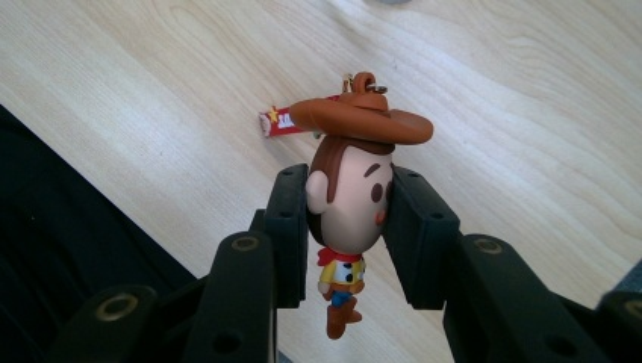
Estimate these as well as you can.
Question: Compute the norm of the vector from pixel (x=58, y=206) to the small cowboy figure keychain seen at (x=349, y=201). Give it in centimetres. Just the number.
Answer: 31.6

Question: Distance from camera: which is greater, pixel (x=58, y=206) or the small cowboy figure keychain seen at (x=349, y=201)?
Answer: pixel (x=58, y=206)

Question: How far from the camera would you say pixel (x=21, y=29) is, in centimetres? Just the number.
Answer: 24.4

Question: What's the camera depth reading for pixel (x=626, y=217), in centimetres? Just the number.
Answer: 24.0

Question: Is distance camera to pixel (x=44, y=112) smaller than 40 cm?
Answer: Yes

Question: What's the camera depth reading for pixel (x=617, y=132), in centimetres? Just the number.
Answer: 23.8

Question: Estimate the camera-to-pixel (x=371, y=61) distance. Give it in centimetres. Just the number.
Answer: 24.0

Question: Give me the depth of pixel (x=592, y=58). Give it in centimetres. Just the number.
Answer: 23.7

